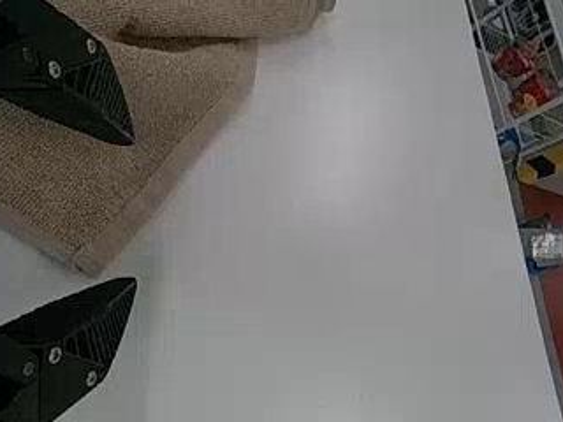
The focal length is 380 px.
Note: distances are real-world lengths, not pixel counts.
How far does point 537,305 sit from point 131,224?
2032 mm

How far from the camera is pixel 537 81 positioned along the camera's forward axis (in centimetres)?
136.1

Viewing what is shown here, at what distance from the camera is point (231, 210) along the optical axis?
0.253 m

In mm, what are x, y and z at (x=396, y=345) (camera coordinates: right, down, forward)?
(85, 99, 283)

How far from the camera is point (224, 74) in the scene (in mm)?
260

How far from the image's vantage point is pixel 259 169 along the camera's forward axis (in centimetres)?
27.4

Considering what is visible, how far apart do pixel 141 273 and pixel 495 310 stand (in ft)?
1.004

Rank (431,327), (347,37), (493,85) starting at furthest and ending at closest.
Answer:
(493,85) > (347,37) > (431,327)

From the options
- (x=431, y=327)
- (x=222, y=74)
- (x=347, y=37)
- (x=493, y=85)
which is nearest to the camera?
(x=222, y=74)

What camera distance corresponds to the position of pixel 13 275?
18.5cm

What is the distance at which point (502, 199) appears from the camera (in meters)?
0.406

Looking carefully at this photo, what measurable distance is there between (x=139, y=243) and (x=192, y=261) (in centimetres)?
3.2

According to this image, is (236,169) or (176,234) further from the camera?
(236,169)

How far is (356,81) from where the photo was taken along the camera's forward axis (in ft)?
1.167

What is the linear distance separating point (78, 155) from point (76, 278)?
0.221 feet

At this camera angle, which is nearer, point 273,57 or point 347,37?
point 273,57

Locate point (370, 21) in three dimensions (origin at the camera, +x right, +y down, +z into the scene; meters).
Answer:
(0.092, -0.197, 0.397)

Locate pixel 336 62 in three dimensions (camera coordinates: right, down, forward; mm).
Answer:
(51, -137, 351)

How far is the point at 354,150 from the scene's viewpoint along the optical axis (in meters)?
0.326

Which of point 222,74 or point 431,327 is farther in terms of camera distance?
point 431,327

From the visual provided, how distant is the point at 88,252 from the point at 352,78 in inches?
10.71

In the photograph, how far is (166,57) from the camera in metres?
0.232

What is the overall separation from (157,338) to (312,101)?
8.61 inches
